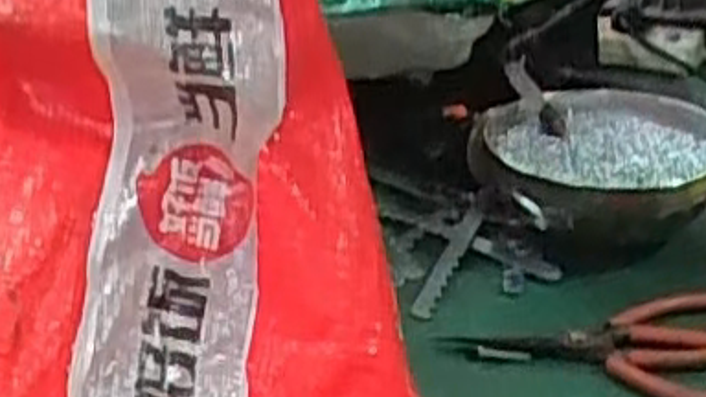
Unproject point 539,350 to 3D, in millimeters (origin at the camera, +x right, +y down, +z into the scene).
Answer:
(97, 79, 613)

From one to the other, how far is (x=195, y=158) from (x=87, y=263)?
6.2cm

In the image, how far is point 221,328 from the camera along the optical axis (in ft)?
1.699

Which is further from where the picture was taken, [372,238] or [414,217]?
[414,217]

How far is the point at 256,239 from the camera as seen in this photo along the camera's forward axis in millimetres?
514

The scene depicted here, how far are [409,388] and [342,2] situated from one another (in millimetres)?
231

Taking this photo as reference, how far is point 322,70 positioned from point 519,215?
0.711ft

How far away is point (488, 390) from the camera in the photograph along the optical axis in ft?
1.964

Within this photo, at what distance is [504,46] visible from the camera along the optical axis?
0.740 m

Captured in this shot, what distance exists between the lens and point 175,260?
51.2cm

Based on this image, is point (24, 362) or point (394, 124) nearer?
point (24, 362)

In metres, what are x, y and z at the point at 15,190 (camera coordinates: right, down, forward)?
(-0.138, -0.003, 0.497)

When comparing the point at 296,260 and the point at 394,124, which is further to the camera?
the point at 394,124

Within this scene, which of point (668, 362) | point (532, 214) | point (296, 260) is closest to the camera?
point (296, 260)

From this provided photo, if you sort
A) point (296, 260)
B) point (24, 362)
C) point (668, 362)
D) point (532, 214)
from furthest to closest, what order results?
point (532, 214) > point (668, 362) > point (296, 260) > point (24, 362)

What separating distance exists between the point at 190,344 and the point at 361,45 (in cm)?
22.5

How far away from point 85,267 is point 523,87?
34.9cm

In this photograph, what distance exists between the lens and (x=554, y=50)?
76.5 centimetres

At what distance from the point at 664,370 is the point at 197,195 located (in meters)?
0.252

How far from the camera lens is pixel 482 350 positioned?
62.4 centimetres

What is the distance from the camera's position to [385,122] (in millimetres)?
732

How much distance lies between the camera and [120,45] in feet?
1.556

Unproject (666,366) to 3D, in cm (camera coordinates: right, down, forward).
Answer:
(15.8, 8.5, 59.3)
